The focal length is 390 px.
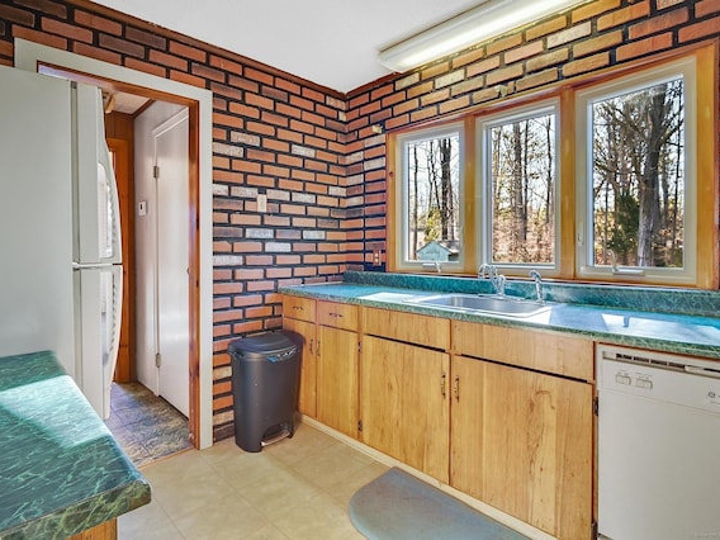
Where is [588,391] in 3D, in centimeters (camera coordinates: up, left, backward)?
(-45, -85, -149)

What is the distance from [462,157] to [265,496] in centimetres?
232

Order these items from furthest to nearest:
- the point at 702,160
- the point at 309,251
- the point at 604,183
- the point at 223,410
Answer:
the point at 309,251 → the point at 223,410 → the point at 604,183 → the point at 702,160

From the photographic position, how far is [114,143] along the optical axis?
345 centimetres

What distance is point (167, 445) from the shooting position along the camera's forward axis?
8.13 feet

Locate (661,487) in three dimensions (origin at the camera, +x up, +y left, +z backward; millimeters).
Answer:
(-729, -1008, -1350)

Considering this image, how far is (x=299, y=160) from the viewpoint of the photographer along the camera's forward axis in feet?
9.82

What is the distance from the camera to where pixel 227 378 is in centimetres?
260

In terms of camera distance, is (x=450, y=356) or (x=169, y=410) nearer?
(x=450, y=356)

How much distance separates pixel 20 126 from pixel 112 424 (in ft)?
7.43

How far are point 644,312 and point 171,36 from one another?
2.90 m

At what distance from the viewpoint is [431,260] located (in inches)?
111

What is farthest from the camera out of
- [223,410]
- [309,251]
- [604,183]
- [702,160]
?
[309,251]

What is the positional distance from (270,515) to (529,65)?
272cm

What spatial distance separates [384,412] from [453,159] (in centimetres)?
174

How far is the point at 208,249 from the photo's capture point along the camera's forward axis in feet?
8.08

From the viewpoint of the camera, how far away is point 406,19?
2.19m

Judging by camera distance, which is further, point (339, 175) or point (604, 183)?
point (339, 175)

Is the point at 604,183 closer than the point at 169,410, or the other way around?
the point at 604,183

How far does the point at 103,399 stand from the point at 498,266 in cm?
214

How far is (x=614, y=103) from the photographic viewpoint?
207cm

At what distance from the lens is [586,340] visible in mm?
1493

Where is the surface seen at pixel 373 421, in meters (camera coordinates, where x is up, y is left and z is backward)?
(-0.87, -0.08, -2.28)
